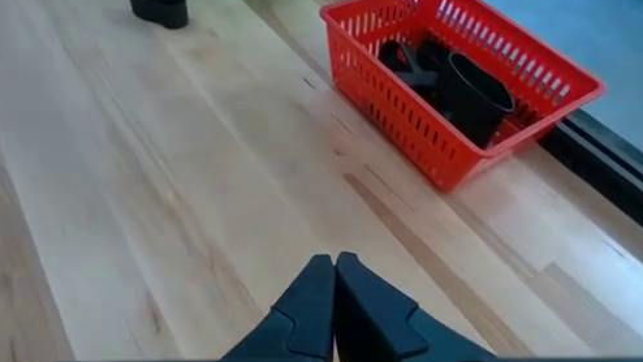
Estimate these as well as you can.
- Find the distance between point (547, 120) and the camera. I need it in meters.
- 0.242 meters
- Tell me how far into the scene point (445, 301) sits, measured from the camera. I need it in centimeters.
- 23.1 centimeters
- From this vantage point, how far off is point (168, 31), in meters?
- 0.350 meters
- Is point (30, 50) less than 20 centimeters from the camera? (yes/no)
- No
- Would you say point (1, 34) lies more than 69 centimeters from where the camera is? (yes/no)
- No
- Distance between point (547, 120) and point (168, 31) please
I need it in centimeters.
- 29.0 centimeters
